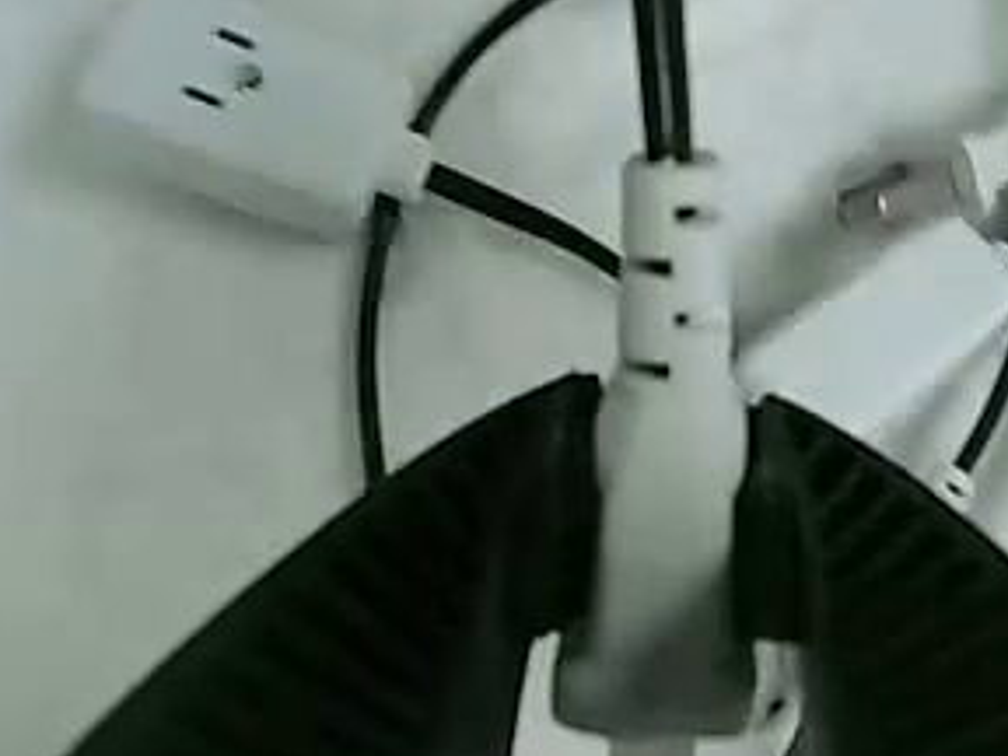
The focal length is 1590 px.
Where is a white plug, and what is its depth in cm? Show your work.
Position in the image: (215, 96)
Endpoints: (108, 42), (416, 192)
Size in pixels = sqrt((416 - 108)**2 + (192 - 42)**2) = 343 px
Physical size ~ 6.0 cm
Distance from the camera = focal length * physical size / size in pixels = 1590 * 6.0 / 343 = 27.8 cm
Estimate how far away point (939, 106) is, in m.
0.286
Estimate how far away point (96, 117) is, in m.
0.272
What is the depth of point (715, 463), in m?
0.127
